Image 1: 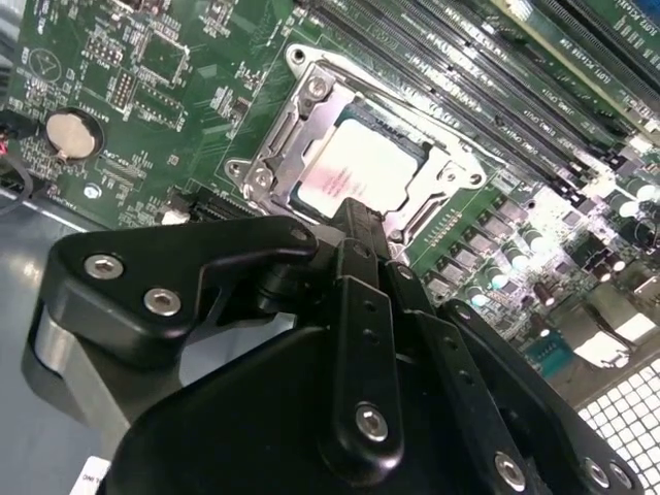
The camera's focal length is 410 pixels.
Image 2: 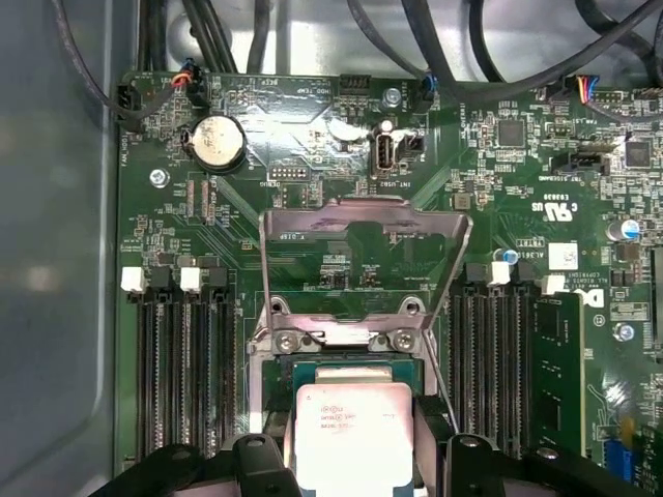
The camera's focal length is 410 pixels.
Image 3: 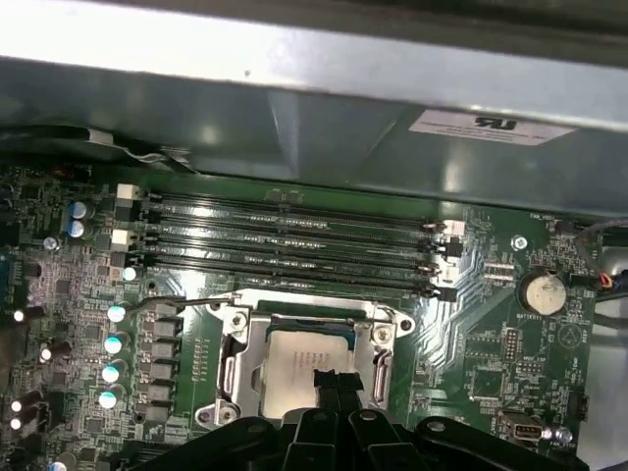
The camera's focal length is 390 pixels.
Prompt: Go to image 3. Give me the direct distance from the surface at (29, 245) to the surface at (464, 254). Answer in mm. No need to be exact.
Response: Around 217 mm, point to point.

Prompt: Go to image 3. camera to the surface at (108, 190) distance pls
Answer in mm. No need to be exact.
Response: 191 mm, roughly.

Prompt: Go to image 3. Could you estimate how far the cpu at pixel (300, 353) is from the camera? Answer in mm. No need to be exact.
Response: Somewhere near 186 mm.

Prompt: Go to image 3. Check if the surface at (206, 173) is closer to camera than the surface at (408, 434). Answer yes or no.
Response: No

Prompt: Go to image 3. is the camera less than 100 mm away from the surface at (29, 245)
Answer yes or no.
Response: No

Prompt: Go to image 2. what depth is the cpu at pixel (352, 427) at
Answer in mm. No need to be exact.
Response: Roughly 145 mm.

